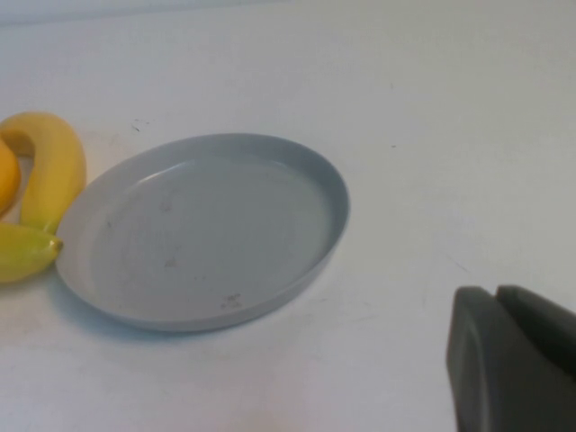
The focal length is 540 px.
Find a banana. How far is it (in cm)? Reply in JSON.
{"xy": [29, 249], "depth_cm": 32.5}
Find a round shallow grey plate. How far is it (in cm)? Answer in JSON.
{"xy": [202, 233], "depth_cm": 36.2}
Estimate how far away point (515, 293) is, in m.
0.111
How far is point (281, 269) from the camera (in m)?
0.327
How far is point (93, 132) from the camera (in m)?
0.490
